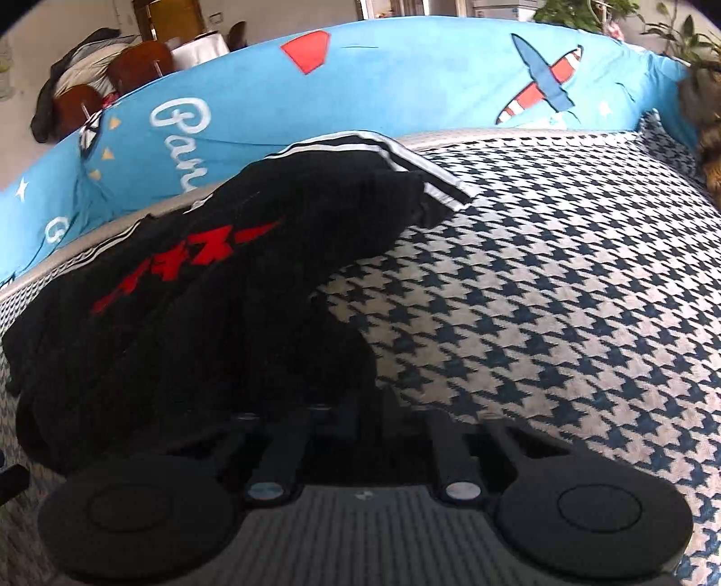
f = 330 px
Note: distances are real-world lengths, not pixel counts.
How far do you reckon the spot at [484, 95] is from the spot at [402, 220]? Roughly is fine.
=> 26 cm
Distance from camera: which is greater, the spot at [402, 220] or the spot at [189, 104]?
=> the spot at [189, 104]
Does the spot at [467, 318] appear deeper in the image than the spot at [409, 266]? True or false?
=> false
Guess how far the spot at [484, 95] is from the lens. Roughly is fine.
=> 34 cm
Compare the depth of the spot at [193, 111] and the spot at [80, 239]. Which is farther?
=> the spot at [80, 239]
